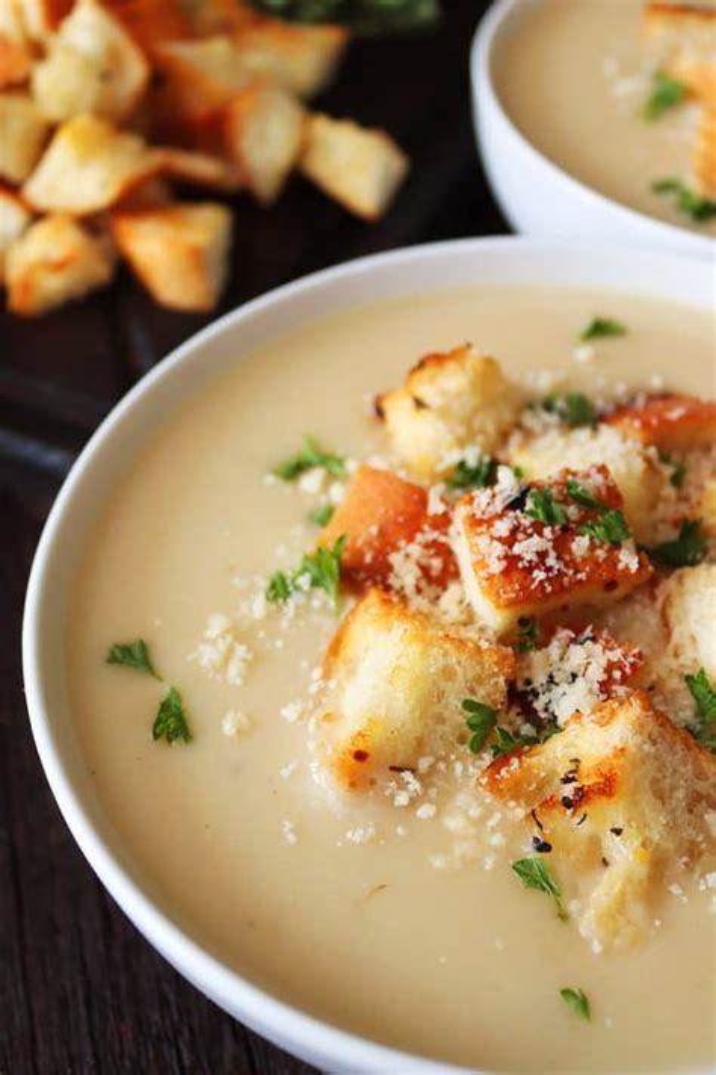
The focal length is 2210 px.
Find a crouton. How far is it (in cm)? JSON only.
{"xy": [401, 690], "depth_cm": 28.4}
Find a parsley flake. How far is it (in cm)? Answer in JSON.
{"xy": [541, 880], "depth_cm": 27.5}
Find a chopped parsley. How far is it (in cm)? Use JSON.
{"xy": [310, 461], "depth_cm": 32.5}
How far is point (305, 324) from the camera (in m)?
0.352
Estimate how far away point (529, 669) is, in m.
0.293
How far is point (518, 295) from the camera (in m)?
0.359
